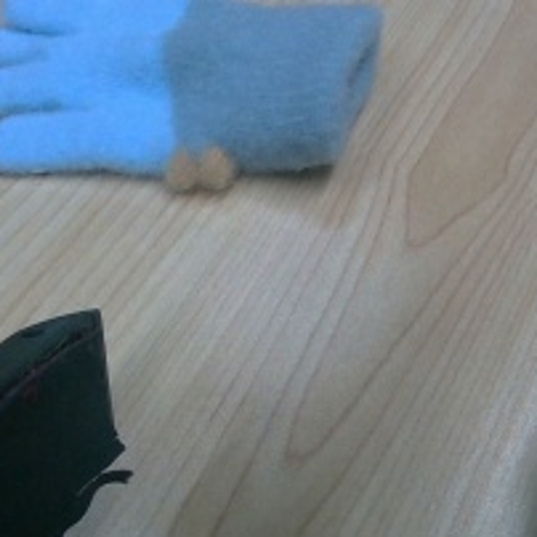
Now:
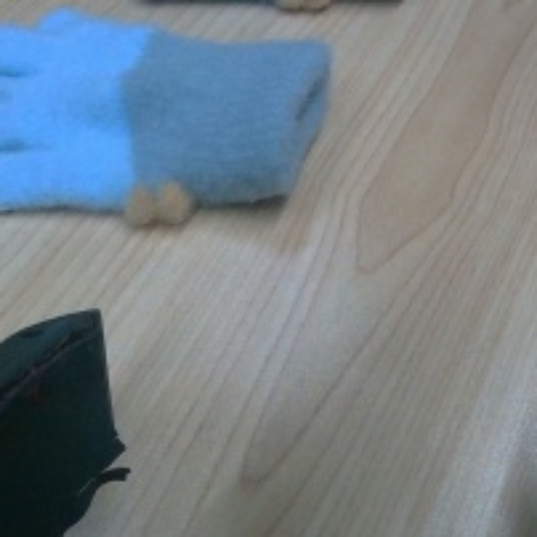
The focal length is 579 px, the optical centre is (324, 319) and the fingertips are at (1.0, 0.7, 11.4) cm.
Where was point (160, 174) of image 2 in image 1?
[204, 138]
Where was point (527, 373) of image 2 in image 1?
out of view
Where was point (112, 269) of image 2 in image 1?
[152, 236]
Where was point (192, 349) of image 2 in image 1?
[235, 319]
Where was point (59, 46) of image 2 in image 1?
[98, 5]
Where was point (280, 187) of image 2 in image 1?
[329, 155]
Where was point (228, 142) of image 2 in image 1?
[275, 107]
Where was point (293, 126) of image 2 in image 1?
[345, 91]
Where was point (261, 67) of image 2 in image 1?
[311, 30]
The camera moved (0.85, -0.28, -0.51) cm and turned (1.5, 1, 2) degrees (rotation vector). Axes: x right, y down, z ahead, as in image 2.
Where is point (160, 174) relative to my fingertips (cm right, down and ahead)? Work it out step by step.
In image 1: (204, 138)
Lens distortion: small
With the camera's turn undone = (204, 138) rotated by (-1.5, -1, -2) degrees = (188, 158)
Parallax in x = 188 - 160 = 28 px
Pixels from centre = 188 - 324 = -136 px
Depth = (focal length * move right - pixels from centre * move ahead) / parallax = (579 * 0.85 - (-136) * (-0.51)) / 28 = (492.15 - 69.36) / 28 = 422.79 / 28 = 15.1 cm
Right of the camera = (x - centre x) * depth / focal length = (160 - 324) * 15.1 / 579 = -4.3 cm
Down from the camera = (y - centre y) * depth / focal length = (174 - 319) * 15.1 / 579 = -3.8 cm
Offset = (right, down, depth) - fingertips = (-4.3, -3.8, 15.1) - (1.0, 0.7, 11.4) = (-5.3, -4.5, 3.7) cm
Would closing now pinch that exact spot? no
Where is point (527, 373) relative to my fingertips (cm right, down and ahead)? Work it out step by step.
In image 1: out of view, so can't triangulate
Estimated depth ~ 12.9 cm
Right of the camera = (x - centre x) * depth / focal length = (527 - 324) * 12.9 / 579 = 4.5 cm
Down from the camera = (y - centre y) * depth / focal length = (373 - 319) * 12.9 / 579 = 1.2 cm
Offset = (right, down, depth) - fingertips = (4.5, 1.2, 12.9) - (1.0, 0.7, 11.4) = (3.5, 0.5, 1.5) cm
Would closing now pinch that exact spot? maybe
